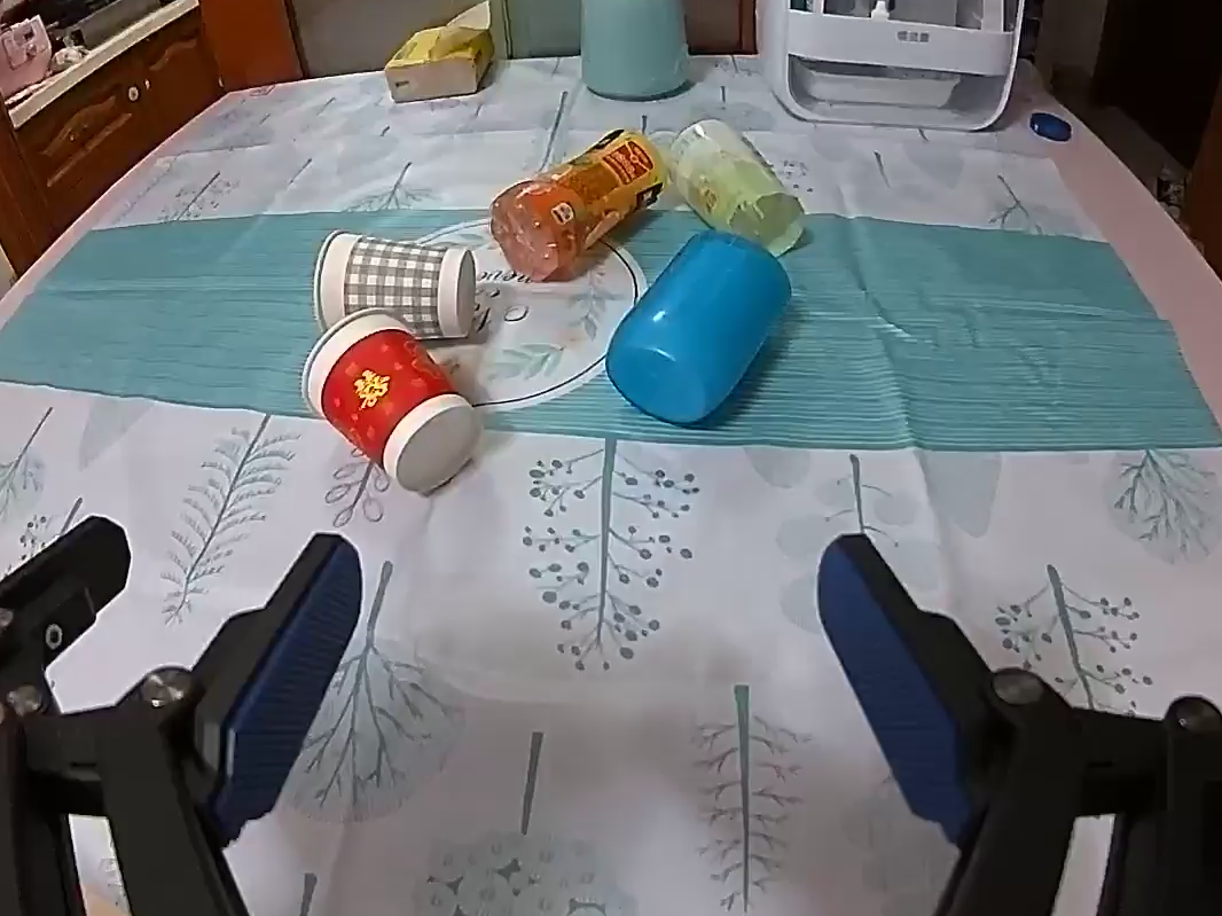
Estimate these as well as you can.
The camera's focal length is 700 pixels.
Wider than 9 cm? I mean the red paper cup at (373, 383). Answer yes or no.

No

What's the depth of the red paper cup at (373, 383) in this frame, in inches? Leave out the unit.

12.8

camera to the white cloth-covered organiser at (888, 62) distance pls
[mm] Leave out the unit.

559

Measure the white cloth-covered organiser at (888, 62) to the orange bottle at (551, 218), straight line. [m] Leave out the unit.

0.370

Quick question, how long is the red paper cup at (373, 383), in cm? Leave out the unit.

9.7

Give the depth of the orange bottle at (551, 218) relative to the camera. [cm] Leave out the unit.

43.2

